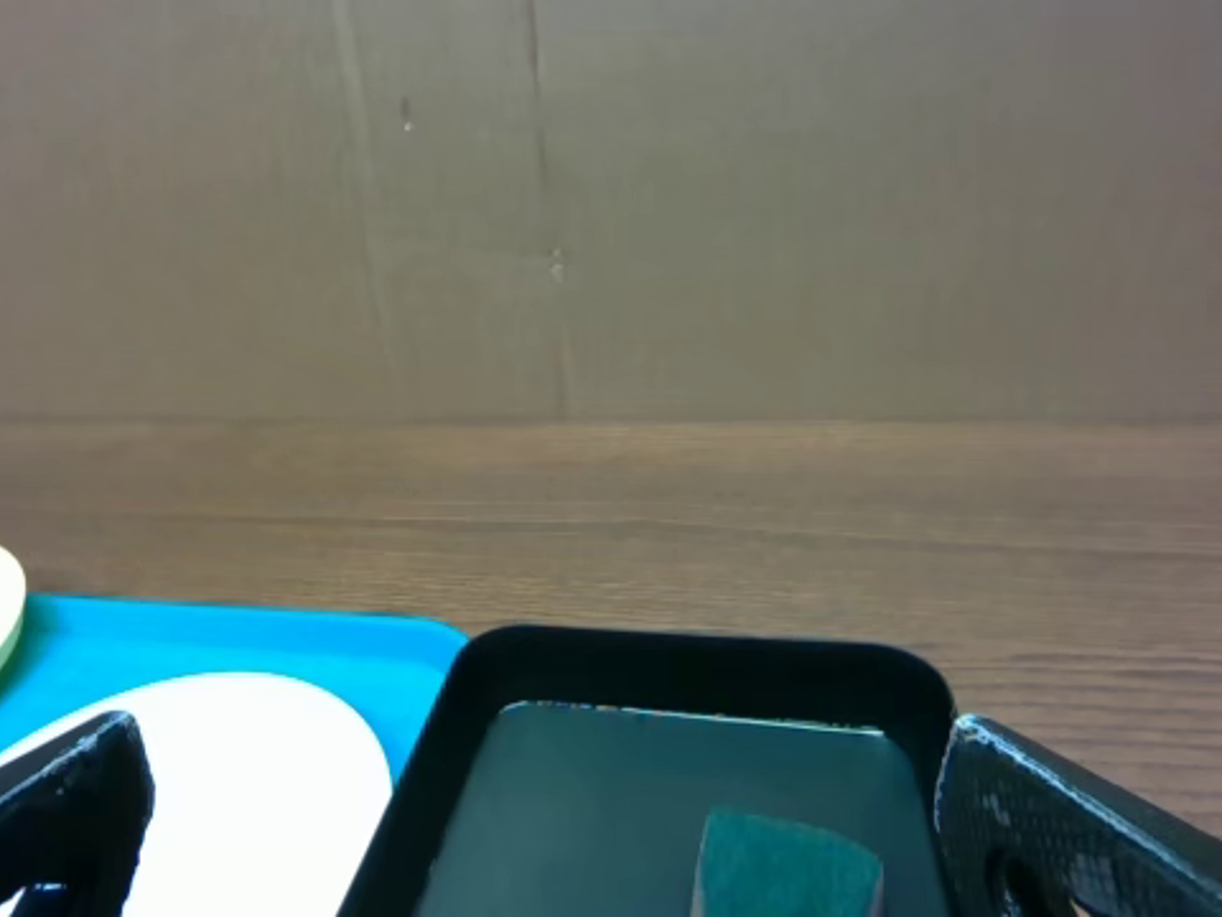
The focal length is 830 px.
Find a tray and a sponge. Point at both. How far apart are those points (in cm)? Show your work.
Tray: pixel (103, 645), depth ≈ 43.8 cm
Sponge: pixel (782, 867), depth ≈ 25.1 cm
Gap in the image plane ≈ 30.8 cm
Depth gap = 43.8 − 25.1 = 18.7 cm
Distance = √(gap in the image plane² + depth gap²) = √(30.8² + 18.7²) = 36.0 cm
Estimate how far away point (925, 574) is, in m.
0.43
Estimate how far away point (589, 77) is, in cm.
55.4
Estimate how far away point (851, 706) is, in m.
0.33
